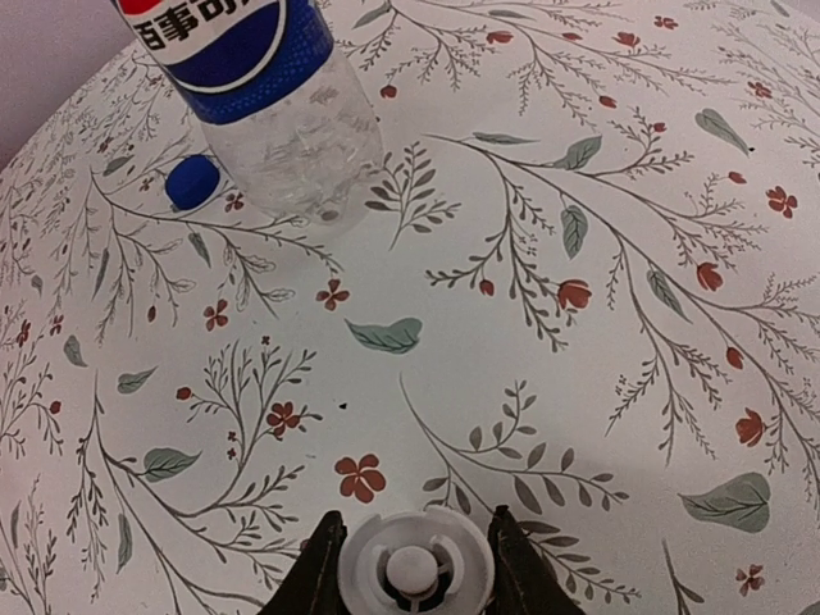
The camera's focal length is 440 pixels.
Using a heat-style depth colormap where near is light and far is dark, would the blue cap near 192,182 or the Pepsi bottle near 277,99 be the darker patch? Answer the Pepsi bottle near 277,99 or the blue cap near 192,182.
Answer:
the blue cap
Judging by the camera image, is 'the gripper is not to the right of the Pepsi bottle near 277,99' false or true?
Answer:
false
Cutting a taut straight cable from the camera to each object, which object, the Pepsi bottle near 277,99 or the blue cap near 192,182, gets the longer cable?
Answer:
the blue cap
